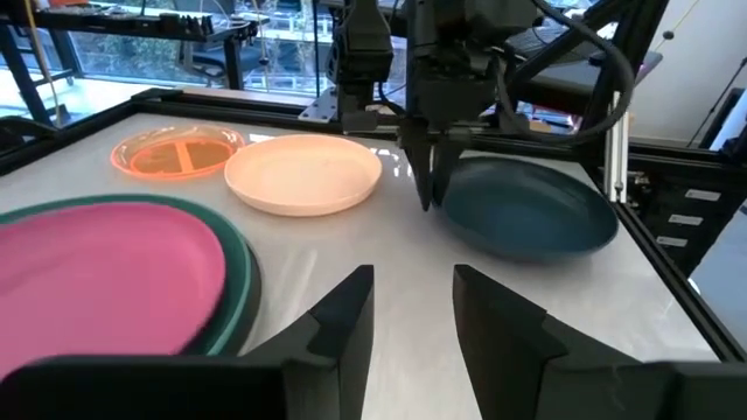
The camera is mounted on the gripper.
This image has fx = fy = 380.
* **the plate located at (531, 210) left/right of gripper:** right
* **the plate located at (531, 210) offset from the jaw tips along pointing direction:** 315 millimetres
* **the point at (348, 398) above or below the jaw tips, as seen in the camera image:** below
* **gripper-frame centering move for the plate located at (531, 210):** 168 millimetres right, 90 millimetres down
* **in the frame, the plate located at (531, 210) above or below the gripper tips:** above
